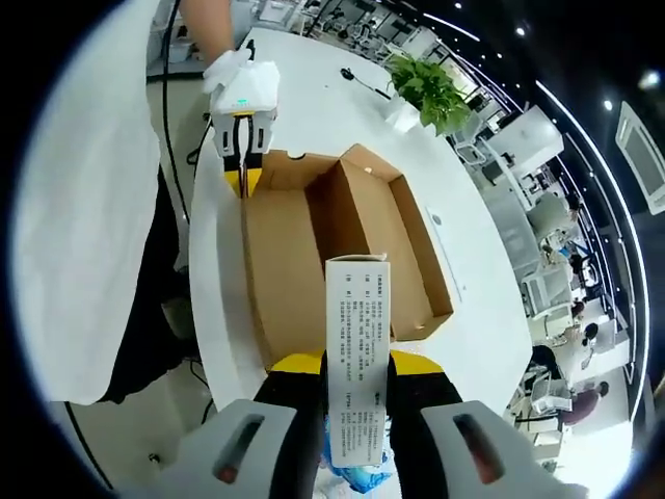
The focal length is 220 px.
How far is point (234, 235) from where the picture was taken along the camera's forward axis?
296mm

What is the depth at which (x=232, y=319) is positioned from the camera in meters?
0.251

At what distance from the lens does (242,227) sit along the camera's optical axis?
30.7 centimetres

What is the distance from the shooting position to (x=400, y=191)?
429 millimetres

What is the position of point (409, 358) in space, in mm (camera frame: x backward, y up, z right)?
(-94, -49, 28)

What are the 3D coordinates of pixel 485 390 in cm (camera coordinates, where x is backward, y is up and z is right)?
(-45.1, -38.9, 38.9)

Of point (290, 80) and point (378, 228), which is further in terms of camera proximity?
point (290, 80)

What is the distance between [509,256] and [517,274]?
4.738 ft

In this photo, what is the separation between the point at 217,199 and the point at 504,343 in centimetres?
90.6

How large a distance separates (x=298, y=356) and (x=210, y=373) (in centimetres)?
21.3

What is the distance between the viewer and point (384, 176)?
0.422 m

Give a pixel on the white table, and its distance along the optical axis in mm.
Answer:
[312, 94], 579 mm

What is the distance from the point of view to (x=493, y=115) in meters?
4.117

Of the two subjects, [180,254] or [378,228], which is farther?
[180,254]

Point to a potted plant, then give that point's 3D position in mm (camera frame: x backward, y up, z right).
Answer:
[431,92], at (-568, 567, 283)

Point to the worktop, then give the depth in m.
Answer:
[312, 73], 0.669 m

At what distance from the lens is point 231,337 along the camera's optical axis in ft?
0.788

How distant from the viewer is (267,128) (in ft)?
0.743

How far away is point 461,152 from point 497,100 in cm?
428.9

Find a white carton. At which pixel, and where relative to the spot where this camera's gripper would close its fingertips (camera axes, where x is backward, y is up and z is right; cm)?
(357, 353), offset (3.7, 1.2, -0.8)

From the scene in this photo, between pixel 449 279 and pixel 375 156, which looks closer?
pixel 375 156
